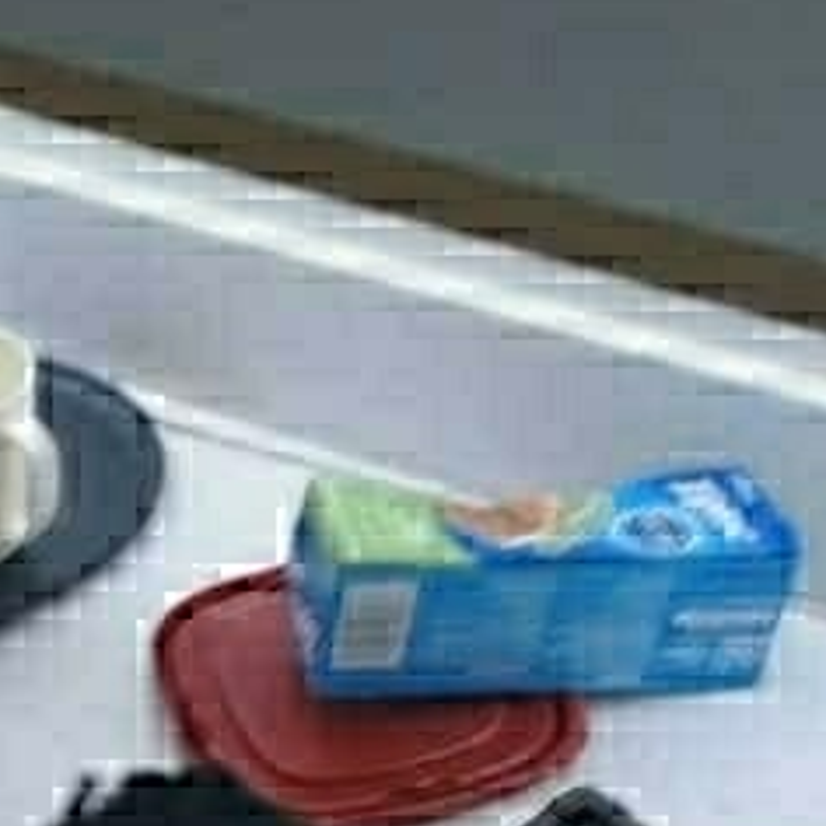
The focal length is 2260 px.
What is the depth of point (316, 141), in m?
0.506
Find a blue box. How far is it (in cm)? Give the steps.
Pixel: (642, 586)
Edge pixels: (292, 587), (792, 579)
Apparent span = √((792 − 292)² + (587 − 579)²) = 500 px
Physical span ≈ 18.4 cm
Distance = focal length × physical span ÷ apparent span = 2260 × 18.4 ÷ 500 = 83.2 cm
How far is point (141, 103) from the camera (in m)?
0.528
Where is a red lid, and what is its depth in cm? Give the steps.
Pixel: (355, 768)
Edge pixels: (159, 636), (510, 793)
Apparent span = √((510 − 159)² + (793 − 636)²) = 385 px
Physical span ≈ 15.2 cm
Distance = focal length × physical span ÷ apparent span = 2260 × 15.2 ÷ 385 = 89.2 cm
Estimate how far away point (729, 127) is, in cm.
44.9
